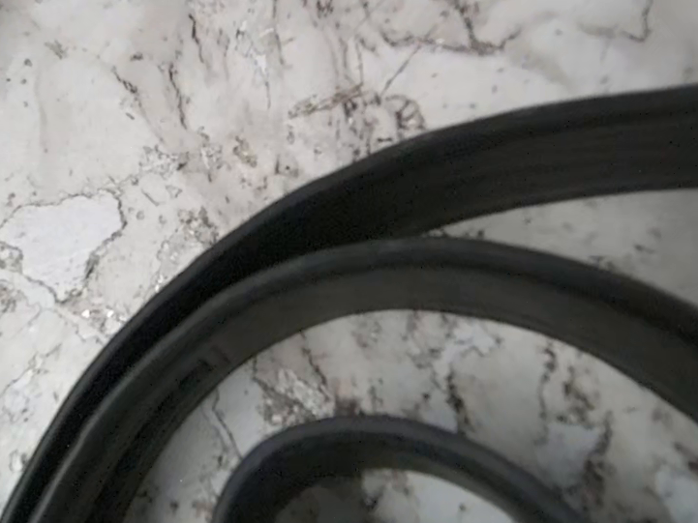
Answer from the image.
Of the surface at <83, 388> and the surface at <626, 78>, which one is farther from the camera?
the surface at <626, 78>
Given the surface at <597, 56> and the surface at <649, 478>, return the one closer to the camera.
the surface at <649, 478>
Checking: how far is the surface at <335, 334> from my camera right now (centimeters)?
13.0 centimeters
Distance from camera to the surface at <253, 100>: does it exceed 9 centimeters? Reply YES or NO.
YES
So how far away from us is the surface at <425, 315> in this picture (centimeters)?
13.0 centimeters
